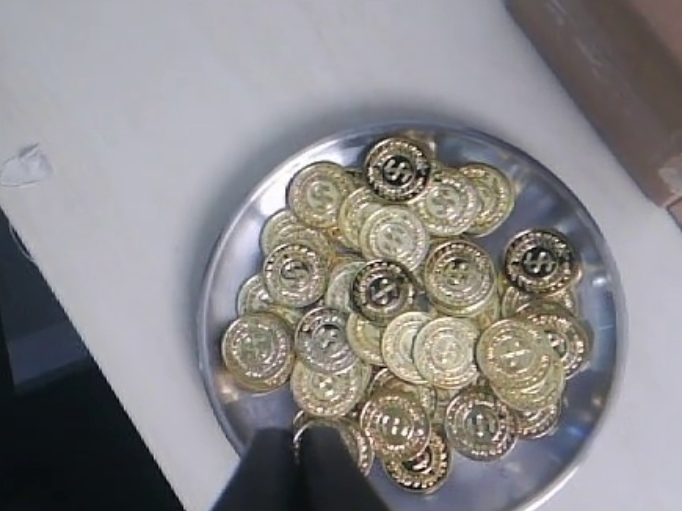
**Question:** what is distance of the coins at x=414, y=318 to the camera
A: 377 mm
B: 243 mm
**Answer:** A

**Question:** The plate at x=546, y=477 — depth?
A: 183 mm
B: 362 mm
C: 716 mm
**Answer:** B

**Question:** Is the point at x=555, y=163 at less than 920 mm from the camera?
A: No
B: Yes
**Answer:** B

